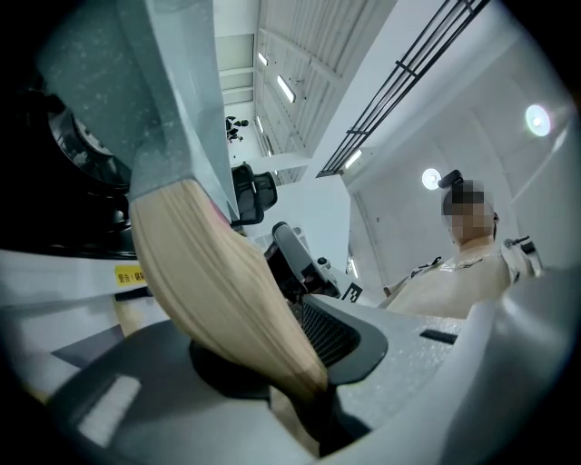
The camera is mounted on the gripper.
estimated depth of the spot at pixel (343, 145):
104.6 inches
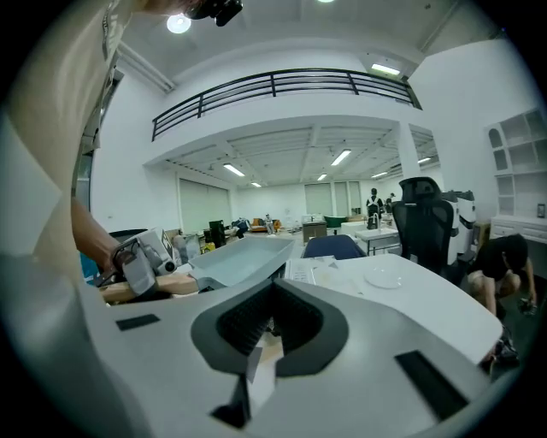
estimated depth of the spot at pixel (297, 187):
239.7 inches
